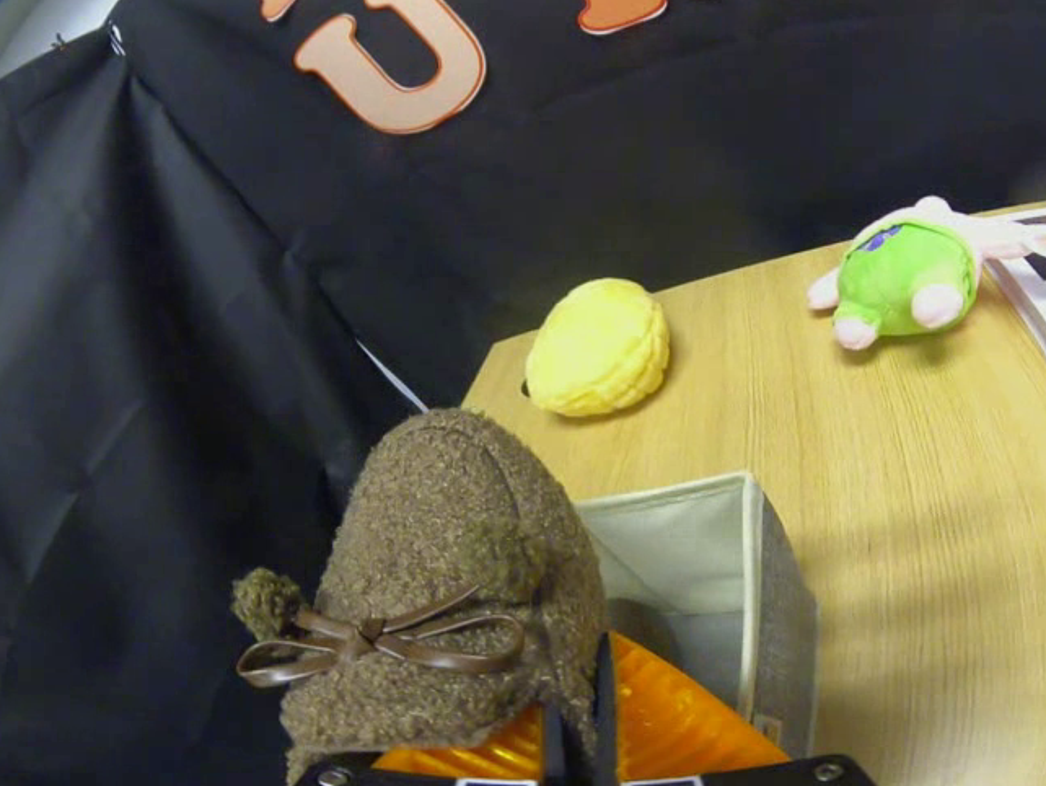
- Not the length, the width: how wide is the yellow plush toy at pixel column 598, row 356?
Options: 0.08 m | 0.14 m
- 0.14 m
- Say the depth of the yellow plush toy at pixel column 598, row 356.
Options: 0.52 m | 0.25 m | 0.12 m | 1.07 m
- 0.52 m
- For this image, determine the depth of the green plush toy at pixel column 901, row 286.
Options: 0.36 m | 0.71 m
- 0.36 m
